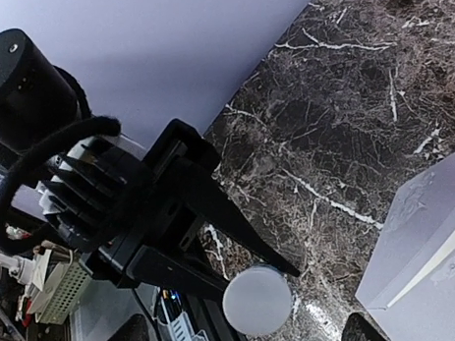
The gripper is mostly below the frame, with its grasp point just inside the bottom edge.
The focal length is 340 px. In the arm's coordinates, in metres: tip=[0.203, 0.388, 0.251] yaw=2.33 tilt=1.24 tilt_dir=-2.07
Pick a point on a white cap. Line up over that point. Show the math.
White cap: at (256, 298)
Going straight down, the gripper lands at: (267, 335)
Error right in the picture: about 0.000 m
Error up in the picture: about 0.013 m
Picture right, in the arm's axes = (cos(yaw), sin(yaw)) = (cos(2.33), sin(2.33)) = (-0.688, 0.725)
Picture up, in the arm's axes = (-sin(yaw), cos(yaw)) = (-0.725, -0.688)
Move = error right * picture right + error up * picture up = 0.000 * (-0.688, 0.725) + 0.013 * (-0.725, -0.688) = (-0.009, -0.009) m
Goal = tip + move = (0.203, 0.388) + (-0.009, -0.009) = (0.194, 0.379) m
Length of the move = sqrt((-0.009)^2 + (-0.009)^2) = 0.013 m
Lined up already (within 0.02 m)? 0.013 < 0.02, so yes
